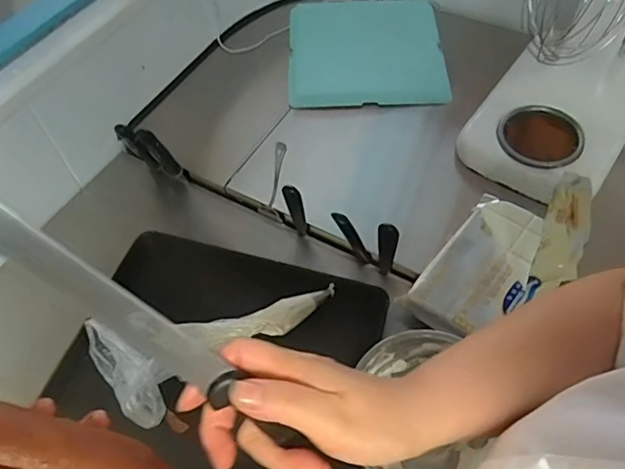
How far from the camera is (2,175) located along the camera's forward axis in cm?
88.1

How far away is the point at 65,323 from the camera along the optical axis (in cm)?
87.6

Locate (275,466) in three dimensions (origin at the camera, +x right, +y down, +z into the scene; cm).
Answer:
(-2.2, 13.8, 31.9)

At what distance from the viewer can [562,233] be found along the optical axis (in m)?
0.72

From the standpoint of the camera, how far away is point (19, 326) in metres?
0.84

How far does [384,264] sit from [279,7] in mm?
645

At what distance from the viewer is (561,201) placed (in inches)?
28.27

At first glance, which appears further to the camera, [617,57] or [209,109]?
[209,109]

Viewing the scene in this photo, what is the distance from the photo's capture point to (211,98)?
116.1 cm

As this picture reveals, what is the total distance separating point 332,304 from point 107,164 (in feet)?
1.62

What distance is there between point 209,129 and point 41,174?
38.7 centimetres

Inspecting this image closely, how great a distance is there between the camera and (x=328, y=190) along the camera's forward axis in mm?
901

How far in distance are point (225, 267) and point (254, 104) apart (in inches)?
20.02

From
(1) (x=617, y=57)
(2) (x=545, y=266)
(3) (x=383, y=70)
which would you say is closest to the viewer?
(2) (x=545, y=266)

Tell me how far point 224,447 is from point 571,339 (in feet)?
0.79

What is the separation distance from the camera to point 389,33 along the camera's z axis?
3.512ft

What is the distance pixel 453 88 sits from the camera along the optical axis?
1061 millimetres

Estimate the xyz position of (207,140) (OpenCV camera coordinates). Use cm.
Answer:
(-23.3, -21.0, 119.3)

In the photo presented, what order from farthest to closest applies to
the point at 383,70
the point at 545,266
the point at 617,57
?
the point at 383,70 > the point at 617,57 > the point at 545,266

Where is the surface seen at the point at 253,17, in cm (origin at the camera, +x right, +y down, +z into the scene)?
(-12.2, -45.2, 111.3)

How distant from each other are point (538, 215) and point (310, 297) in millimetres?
360

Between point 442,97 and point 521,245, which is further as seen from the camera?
point 442,97

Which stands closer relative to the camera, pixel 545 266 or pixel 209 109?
pixel 545 266
